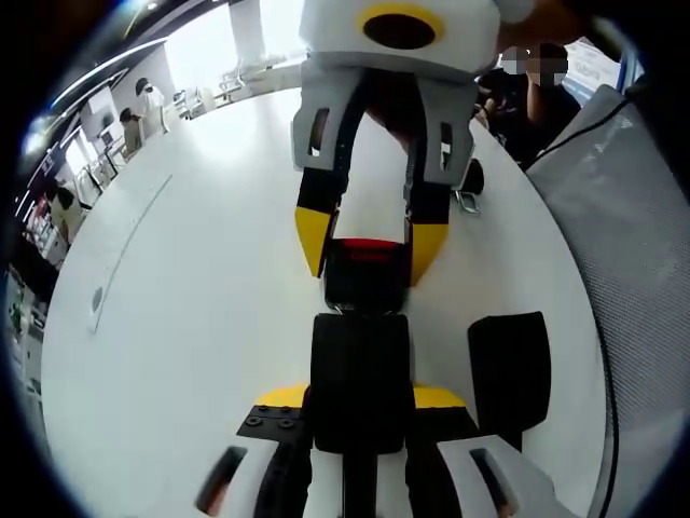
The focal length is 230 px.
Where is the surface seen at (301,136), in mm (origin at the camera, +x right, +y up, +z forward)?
(-28, 72, 101)

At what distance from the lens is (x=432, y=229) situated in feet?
0.392

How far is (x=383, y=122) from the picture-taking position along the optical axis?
12.4 centimetres

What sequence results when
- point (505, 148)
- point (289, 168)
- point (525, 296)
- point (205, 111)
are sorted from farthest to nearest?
point (205, 111), point (505, 148), point (289, 168), point (525, 296)

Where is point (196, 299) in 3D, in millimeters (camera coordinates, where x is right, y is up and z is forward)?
(-127, -20, 151)

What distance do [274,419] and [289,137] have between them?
13.48 inches

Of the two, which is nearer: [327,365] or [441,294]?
[327,365]

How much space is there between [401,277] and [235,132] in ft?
1.386

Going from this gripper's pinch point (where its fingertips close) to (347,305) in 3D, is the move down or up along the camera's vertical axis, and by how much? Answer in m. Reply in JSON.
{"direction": "up", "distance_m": 0.040}

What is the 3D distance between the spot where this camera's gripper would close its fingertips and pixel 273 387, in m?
0.055

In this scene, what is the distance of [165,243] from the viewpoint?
18.7 centimetres

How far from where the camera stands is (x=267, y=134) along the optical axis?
0.982 feet

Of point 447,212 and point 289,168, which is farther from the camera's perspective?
point 289,168

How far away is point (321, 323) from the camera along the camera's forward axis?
11.1 cm

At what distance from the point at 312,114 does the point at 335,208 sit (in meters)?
0.055

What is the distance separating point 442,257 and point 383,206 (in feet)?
0.227

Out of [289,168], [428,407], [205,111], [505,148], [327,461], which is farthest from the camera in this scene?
[205,111]

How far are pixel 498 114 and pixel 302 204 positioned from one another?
107.0 centimetres

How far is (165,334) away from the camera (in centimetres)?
13.5

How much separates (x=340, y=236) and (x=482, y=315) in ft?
0.399

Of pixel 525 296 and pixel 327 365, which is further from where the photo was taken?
pixel 525 296

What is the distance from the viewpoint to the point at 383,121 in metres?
0.123

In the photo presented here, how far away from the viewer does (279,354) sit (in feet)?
0.433

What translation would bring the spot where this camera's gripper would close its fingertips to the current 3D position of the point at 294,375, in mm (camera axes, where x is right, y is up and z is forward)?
(-40, -2, 11)

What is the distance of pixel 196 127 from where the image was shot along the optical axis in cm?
41.4

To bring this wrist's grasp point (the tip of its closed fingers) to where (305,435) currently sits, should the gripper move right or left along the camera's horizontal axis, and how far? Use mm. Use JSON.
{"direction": "left", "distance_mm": 21}

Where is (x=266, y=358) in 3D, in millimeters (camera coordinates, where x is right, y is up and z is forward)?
(-56, -53, 130)
